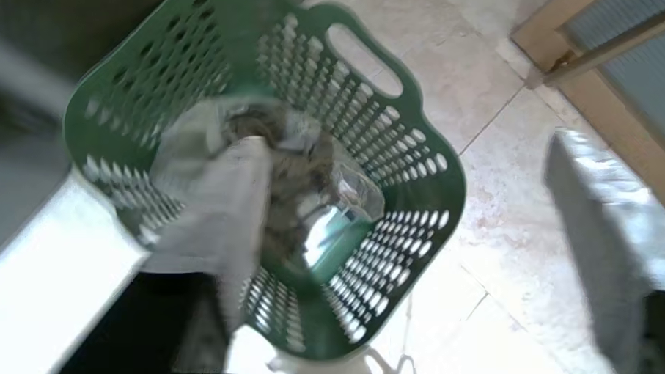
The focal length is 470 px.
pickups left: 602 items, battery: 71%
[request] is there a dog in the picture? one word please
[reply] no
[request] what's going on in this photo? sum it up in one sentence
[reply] a green plastic basket with some stuff in the bottom sits on a pale tiled floor, with blurry gripper fingers in the foreground.
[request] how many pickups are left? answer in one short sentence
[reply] there are 602 items left to pick up.
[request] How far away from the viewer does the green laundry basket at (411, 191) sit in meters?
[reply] about 0.652 m
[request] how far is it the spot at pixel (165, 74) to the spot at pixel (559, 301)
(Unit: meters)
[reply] about 0.765 m
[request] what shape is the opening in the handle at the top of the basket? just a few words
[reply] a long rounded oval
